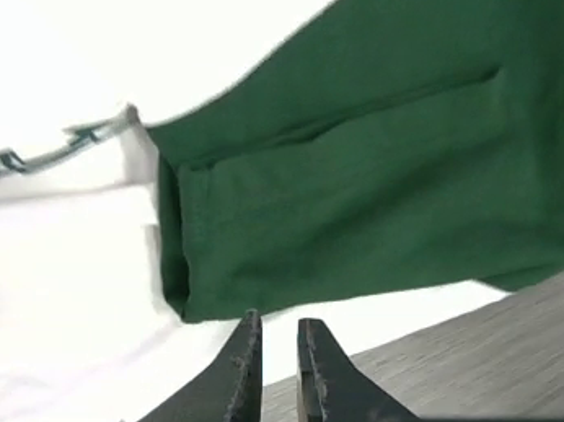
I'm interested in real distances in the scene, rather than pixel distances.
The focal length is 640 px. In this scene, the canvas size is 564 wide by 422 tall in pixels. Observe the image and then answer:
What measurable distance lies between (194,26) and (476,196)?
0.489ft

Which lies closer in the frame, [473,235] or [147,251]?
[147,251]

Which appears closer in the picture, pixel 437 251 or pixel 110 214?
pixel 110 214

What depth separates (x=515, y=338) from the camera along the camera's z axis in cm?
32.4

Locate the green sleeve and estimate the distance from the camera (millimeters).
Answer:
[427,168], 287 millimeters

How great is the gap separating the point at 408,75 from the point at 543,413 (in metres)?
0.194

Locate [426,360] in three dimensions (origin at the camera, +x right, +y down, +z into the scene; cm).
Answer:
(6.9, 7.2, 29.9)

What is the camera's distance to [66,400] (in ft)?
0.750

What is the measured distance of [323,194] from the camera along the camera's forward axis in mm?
261

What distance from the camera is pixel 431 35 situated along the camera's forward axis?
0.965 feet

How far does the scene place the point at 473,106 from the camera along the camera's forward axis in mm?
301

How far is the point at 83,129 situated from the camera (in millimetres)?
234

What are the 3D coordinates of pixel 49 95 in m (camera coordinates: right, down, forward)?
(-0.081, -0.040, 0.229)

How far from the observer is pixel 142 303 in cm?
24.1

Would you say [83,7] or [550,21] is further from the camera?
[550,21]

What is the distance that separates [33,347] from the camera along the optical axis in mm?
225

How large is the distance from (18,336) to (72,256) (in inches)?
1.31

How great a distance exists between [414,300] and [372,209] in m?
0.053
